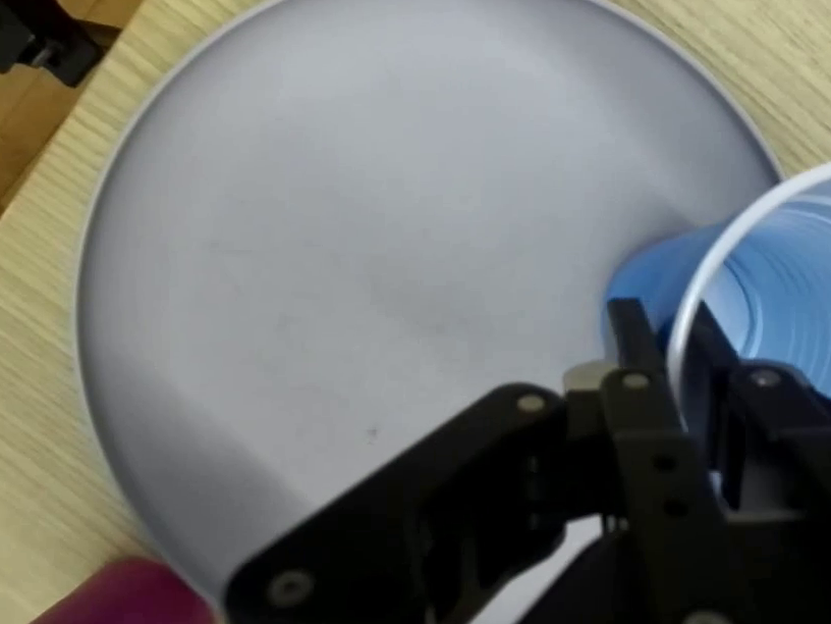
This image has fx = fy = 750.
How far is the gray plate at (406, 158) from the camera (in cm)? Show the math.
Actual size ≈ 24.9 cm
Edge pixels: (85, 395), (662, 38)
Apparent size = √((662 - 85)² + (395 - 38)²) = 679 px
Depth = focal length · actual size / apparent size = 750 · 24.9 / 679 = 27.5 cm
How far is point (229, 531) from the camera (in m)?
0.29
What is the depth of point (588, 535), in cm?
28.9
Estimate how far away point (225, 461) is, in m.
0.29
